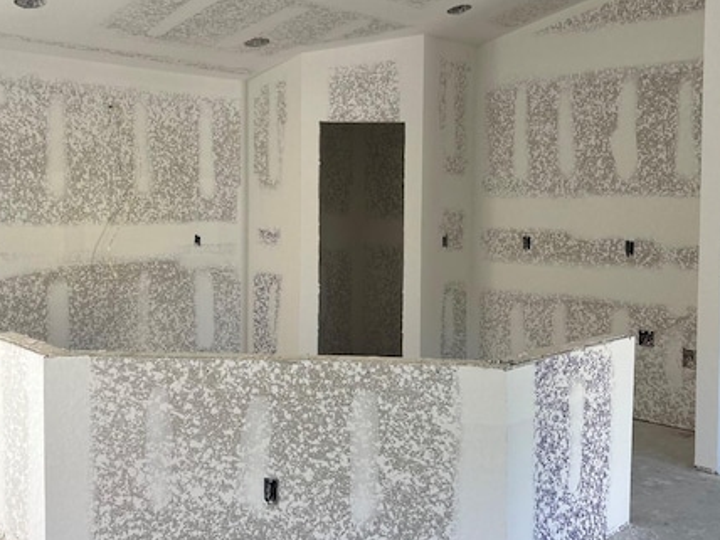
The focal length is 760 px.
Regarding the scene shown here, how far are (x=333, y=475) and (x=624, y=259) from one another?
3217mm

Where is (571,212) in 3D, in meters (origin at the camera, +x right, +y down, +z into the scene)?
(1.52, -0.42, 5.51)

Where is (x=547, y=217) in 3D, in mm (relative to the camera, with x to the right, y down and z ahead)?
(1387, -389, 5649)

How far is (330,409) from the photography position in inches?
110

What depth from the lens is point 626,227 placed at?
5.25m

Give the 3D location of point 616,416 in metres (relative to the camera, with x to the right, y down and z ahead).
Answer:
(1.09, 0.62, 3.31)

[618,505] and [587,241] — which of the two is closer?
[618,505]

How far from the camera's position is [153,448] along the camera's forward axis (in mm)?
2879

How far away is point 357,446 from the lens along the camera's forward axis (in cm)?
280

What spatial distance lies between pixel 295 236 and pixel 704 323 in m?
2.90

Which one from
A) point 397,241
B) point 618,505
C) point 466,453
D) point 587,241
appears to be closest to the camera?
point 466,453

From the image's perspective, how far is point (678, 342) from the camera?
16.7 feet

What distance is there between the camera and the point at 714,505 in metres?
3.74

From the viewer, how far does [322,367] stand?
9.17ft

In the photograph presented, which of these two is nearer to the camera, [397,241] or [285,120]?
[285,120]

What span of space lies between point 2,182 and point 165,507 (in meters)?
2.85

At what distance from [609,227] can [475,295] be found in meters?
1.23

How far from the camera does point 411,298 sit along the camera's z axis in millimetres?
5630

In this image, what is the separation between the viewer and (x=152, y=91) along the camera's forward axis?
5.51 metres

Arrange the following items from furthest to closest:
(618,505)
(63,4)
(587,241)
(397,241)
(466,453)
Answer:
1. (397,241)
2. (587,241)
3. (63,4)
4. (618,505)
5. (466,453)

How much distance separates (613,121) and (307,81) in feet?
7.30

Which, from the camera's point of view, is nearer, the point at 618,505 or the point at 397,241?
the point at 618,505

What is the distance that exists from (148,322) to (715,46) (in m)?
4.14
